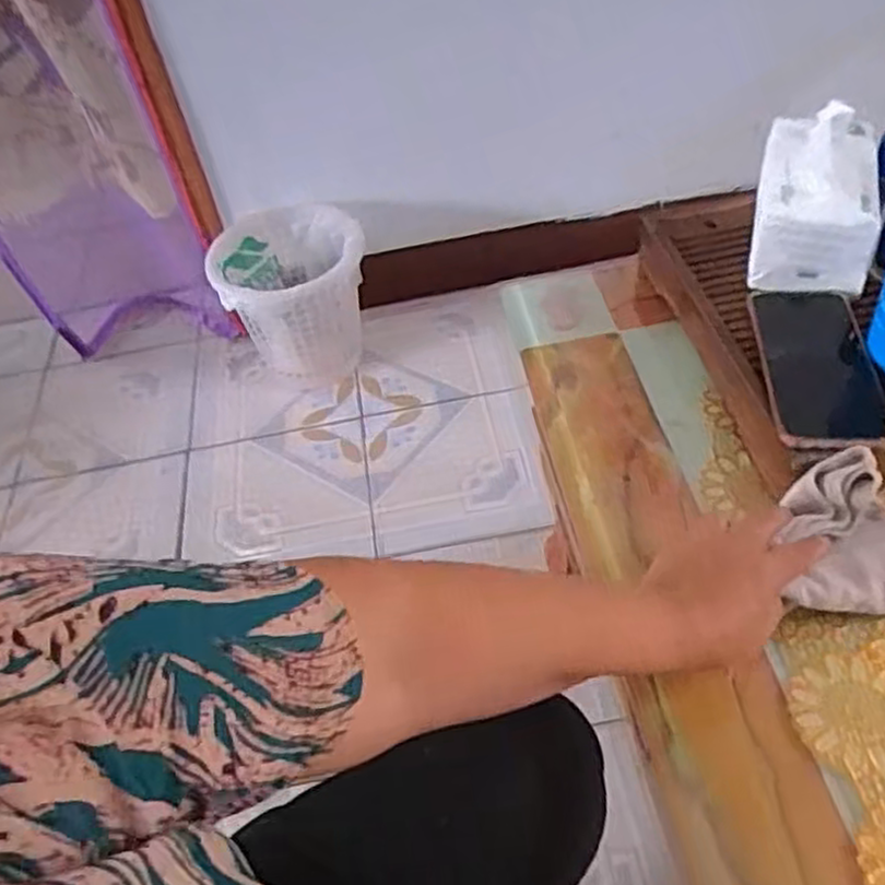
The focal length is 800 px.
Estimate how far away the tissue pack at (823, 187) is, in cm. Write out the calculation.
Edge pixels: (831, 100), (808, 293)
Actual size ≈ 15.5 cm
Apparent size = √((831 − 808)² + (293 − 100)²) = 194 px
Distance = focal length × actual size / apparent size = 800 × 15.5 / 194 = 63.9 cm
